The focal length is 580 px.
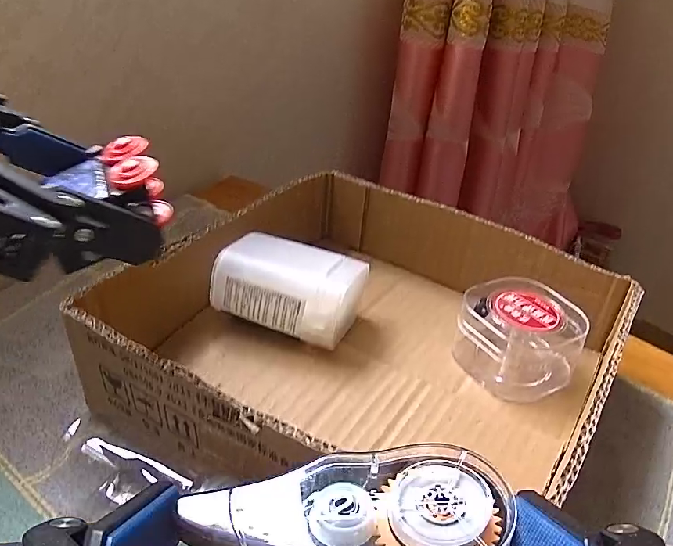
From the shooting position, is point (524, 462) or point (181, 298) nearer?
point (524, 462)

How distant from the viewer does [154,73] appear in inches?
19.46

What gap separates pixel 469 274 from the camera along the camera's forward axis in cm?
42.7

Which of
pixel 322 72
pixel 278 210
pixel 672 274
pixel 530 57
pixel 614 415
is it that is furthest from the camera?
pixel 672 274

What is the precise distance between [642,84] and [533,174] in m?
0.432

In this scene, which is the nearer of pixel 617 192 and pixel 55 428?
pixel 55 428

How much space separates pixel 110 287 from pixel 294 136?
0.438 meters

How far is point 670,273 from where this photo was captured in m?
1.233

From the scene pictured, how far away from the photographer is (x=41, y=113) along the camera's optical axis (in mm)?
415

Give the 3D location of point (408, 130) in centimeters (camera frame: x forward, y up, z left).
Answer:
(76.2, 19.2, -9.4)

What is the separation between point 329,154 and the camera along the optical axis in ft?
2.549

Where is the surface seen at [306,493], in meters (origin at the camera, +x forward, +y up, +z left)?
(0.128, -0.051, 0.007)

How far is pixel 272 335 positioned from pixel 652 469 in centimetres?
25.9

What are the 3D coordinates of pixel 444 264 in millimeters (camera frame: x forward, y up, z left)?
(435, 8, -81)

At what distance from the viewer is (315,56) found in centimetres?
67.0

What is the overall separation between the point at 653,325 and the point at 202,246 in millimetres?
1294

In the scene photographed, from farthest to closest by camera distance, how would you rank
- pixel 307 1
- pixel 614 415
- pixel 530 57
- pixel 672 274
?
1. pixel 672 274
2. pixel 530 57
3. pixel 307 1
4. pixel 614 415

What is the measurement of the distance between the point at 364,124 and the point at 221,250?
488 mm

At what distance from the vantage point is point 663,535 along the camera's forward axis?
0.891 feet

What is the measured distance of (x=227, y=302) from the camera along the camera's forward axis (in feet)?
1.180

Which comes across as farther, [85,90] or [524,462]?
[85,90]

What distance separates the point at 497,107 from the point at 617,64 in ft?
1.961

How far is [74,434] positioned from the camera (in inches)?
12.02
